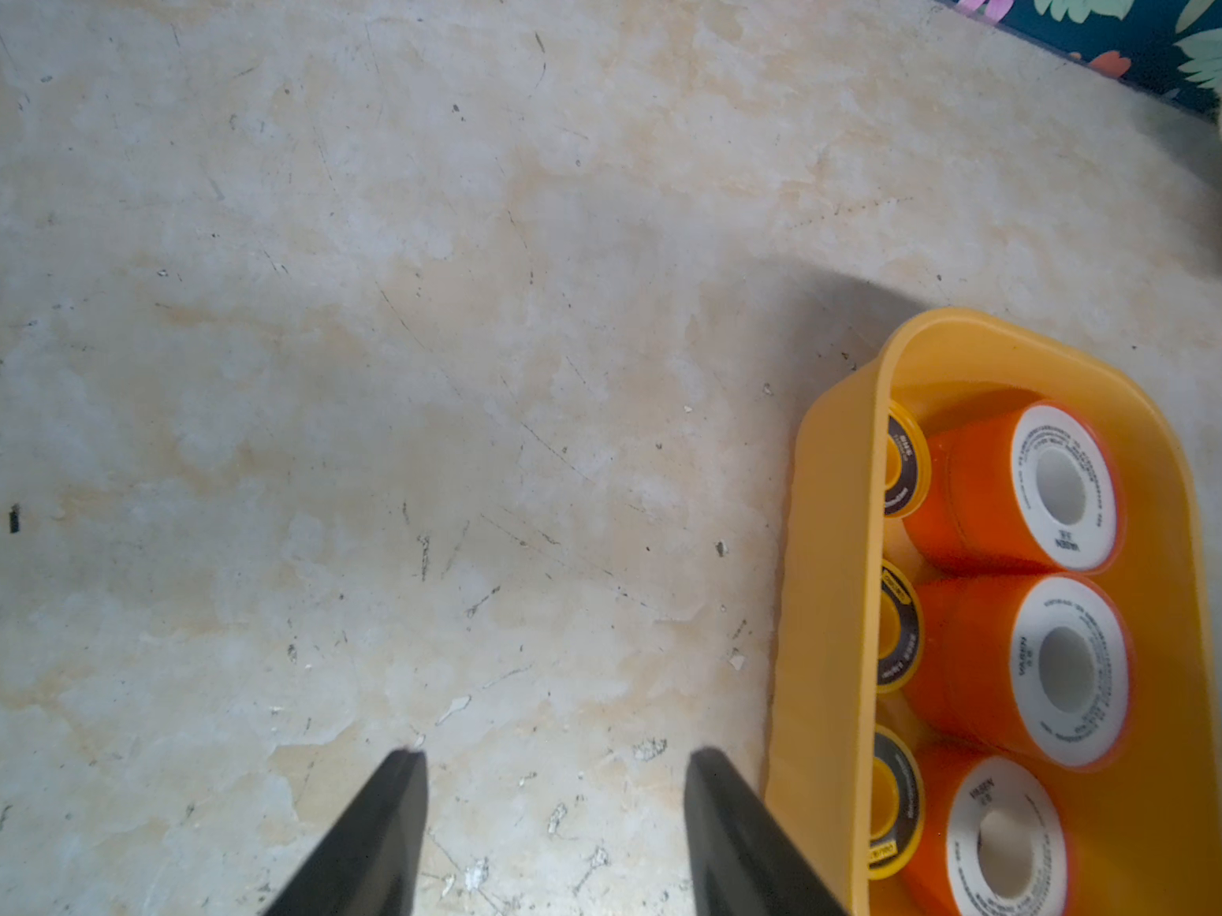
camera to the yellow spool at 896,816 distance pls
(A) 5.6 inches
(B) 17.7 inches
(C) 8.3 inches
(D) 12.1 inches
C
the sealing tape at 1022,504 broader than 1.4 inches
(A) Yes
(B) No
A
Could you work out the distance between the yellow spool at 896,816 and the sealing tape at 1022,504?
(A) 41.4 inches
(B) 5.1 inches
(C) 10.2 inches
(D) 20.6 inches
B
